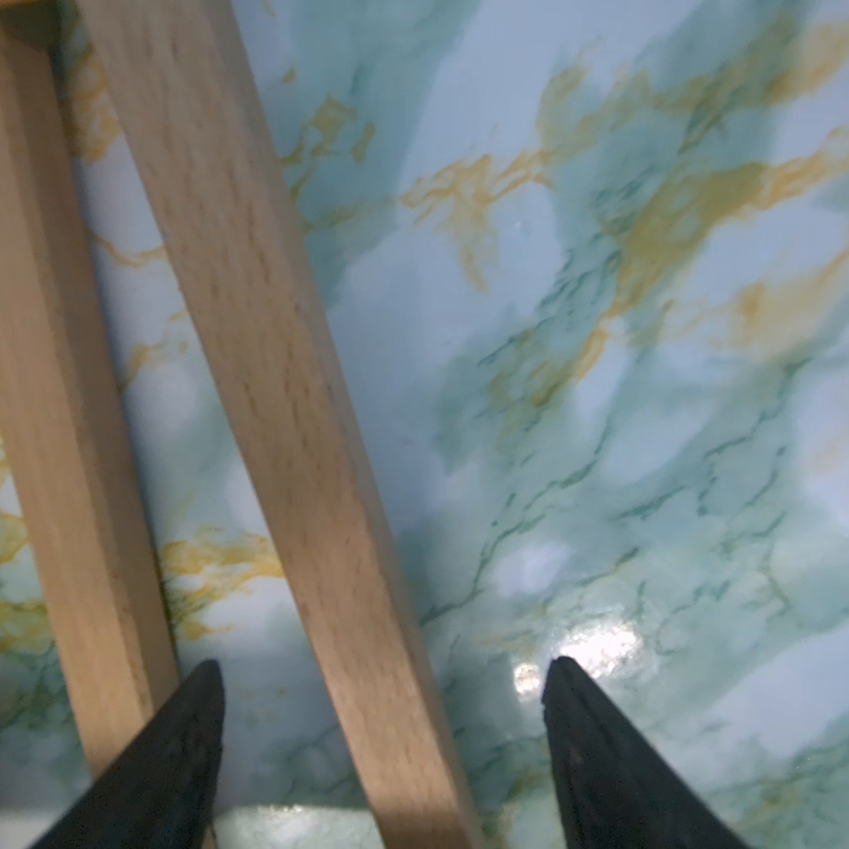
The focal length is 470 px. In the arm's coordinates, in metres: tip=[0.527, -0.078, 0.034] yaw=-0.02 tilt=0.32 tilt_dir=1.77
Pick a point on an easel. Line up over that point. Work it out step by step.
Easel: pixel (276, 366)
Spot straight below the gripper: (375, 685)
Gap right in the picture ≈ -0.014 m
Gap up in the picture ≈ 0.061 m
Picture right, in the arm's axes = (cos(yaw), sin(yaw)) = (cos(-0.02), sin(-0.02)) = (1.000, -0.020)
Picture up, in the arm's axes = (-sin(yaw), cos(yaw)) = (0.020, 1.000)
Move = gap right × picture right + gap up × picture up = -0.014 × (1.000, -0.020) + 0.061 × (0.020, 1.000) = (-0.013, 0.061) m
Target = tip + move = (0.527, -0.078) + (-0.013, 0.061) = (0.514, -0.017) m
Length of the move = √((-0.013)² + 0.061²) = 0.062 m
Lined up before moving (within 0.02 m)? 0.062 ≥ 0.02, so no
